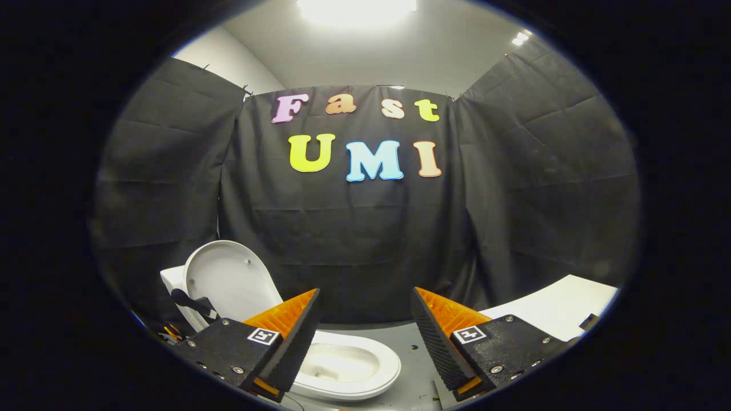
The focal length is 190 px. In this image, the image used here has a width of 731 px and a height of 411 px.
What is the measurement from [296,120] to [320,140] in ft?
1.073

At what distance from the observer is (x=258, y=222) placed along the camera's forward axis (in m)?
1.029

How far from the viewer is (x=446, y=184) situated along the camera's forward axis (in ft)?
3.827

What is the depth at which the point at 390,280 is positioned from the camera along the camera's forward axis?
1.059m

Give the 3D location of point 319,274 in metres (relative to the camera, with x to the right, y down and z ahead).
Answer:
(-0.305, 0.419, 1.037)

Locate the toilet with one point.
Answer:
[348, 365]

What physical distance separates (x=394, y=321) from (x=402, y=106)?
1871mm

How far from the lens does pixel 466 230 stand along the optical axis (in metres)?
1.051

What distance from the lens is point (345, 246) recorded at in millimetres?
1059

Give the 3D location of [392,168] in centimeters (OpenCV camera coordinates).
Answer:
(14.0, -32.4, 115.0)

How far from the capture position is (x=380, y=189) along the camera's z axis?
44.09 inches

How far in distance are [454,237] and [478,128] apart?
2.942 ft

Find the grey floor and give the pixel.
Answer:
(411, 342)

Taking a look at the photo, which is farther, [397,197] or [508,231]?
[397,197]

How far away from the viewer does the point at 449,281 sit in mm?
1068

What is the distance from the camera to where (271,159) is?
3.595 ft

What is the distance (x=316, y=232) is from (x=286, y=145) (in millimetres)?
728

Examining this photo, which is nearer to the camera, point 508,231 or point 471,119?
point 508,231
